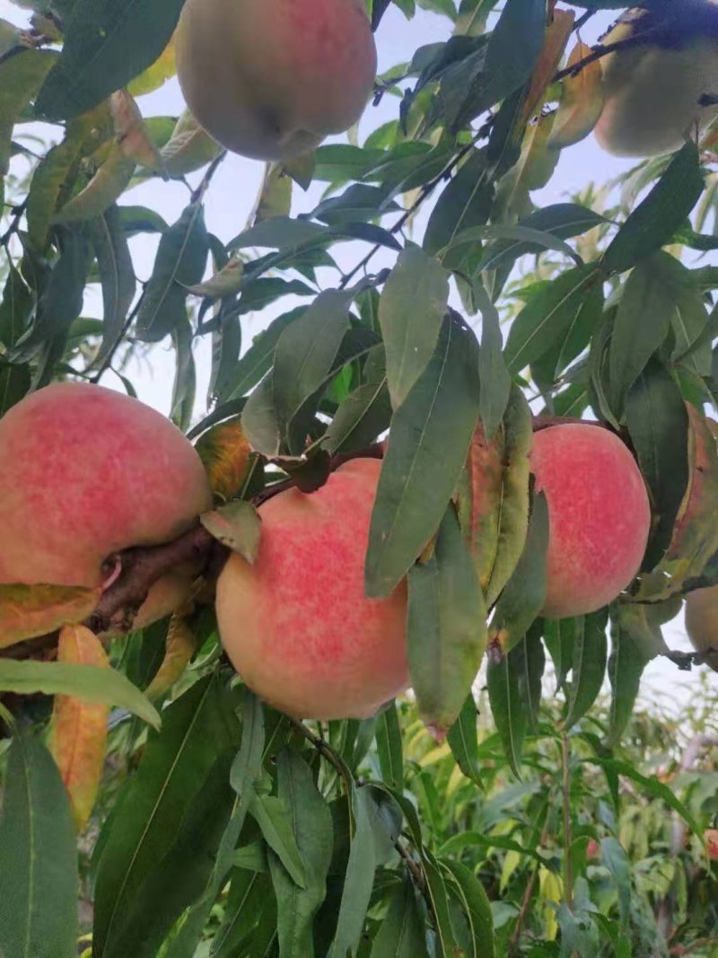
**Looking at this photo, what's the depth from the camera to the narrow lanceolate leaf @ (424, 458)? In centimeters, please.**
The camera is 44.3 centimeters from the narrow lanceolate leaf @ (424, 458).

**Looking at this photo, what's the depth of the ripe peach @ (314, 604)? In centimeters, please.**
The camera is 45.0 centimeters from the ripe peach @ (314, 604).

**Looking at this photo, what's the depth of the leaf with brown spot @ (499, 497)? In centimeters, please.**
The camera is 47.0 centimeters from the leaf with brown spot @ (499, 497).

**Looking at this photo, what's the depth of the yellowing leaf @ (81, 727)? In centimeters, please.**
The camera is 42.0 centimeters from the yellowing leaf @ (81, 727).

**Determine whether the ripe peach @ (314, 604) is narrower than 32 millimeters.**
no

